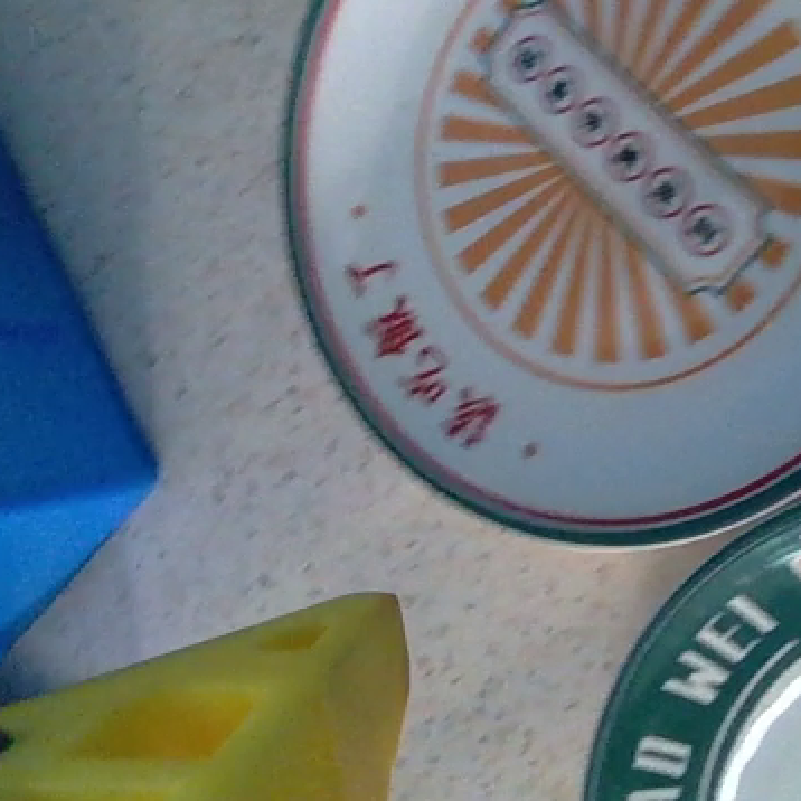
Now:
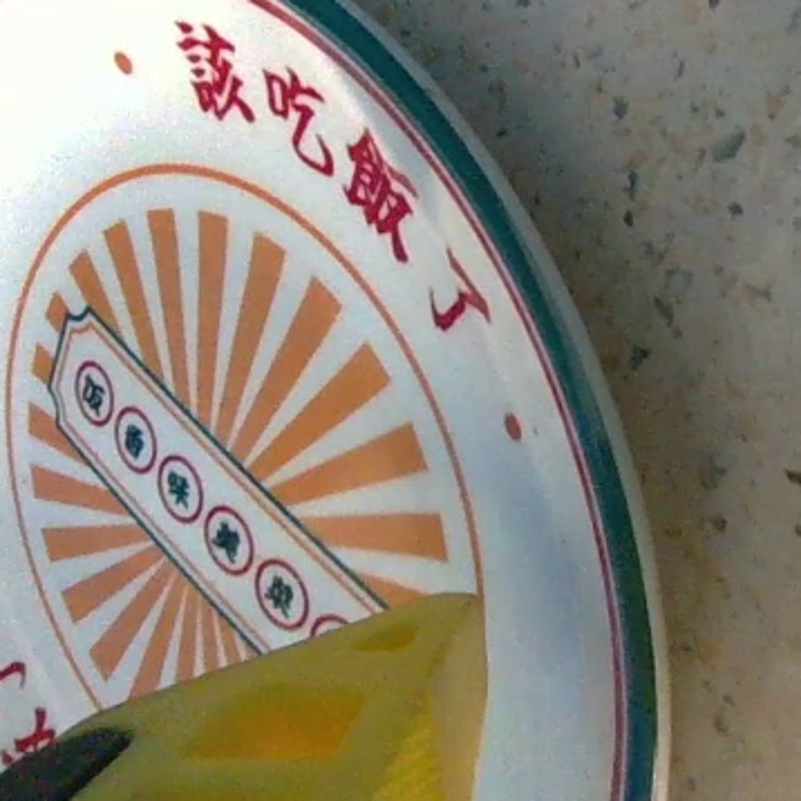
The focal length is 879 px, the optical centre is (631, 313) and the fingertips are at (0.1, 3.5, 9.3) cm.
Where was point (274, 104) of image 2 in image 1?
out of view
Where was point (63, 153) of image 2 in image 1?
out of view
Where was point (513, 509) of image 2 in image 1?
out of view
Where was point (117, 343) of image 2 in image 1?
[564, 22]
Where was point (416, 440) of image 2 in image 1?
out of view
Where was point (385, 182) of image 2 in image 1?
out of view
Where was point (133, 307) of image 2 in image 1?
out of view
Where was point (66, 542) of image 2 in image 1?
[461, 171]
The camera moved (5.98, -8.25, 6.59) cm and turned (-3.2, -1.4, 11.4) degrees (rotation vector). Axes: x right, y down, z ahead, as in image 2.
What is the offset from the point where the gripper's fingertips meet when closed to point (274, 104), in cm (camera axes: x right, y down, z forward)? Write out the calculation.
In image 1: out of view, so can't triangulate
Depth by eye ≈ 11.0 cm
Right of the camera = (x − centre x) × depth ÷ focal length = (274 − 631) × 11.0 ÷ 879 = -4.5 cm
Down from the camera = (y − centre y) × depth ÷ focal length = (104 − 313) × 11.0 ÷ 879 = -2.6 cm
From the fingertips = (right, down, depth) − fingertips = (-4.5, -2.6, 11.0) − (0.1, 3.5, 9.3) = (-4.6, -6.1, 1.7) cm
Would closing now pinch that exact spot? no
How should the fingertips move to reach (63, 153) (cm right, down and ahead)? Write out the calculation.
In image 1: out of view, so can't triangulate
Depth by eye ≈ 13.8 cm
Right of the camera = (x − centre x) × depth ÷ focal length = (63 − 631) × 13.8 ÷ 879 = -8.9 cm
Down from the camera = (y − centre y) × depth ÷ focal length = (153 − 313) × 13.8 ÷ 879 = -2.5 cm
From the fingertips = (right, down, depth) − fingertips = (-8.9, -2.5, 13.8) − (0.1, 3.5, 9.3) = (-9.0, -6.0, 4.5) cm
Would closing now pinch that exact spot? no
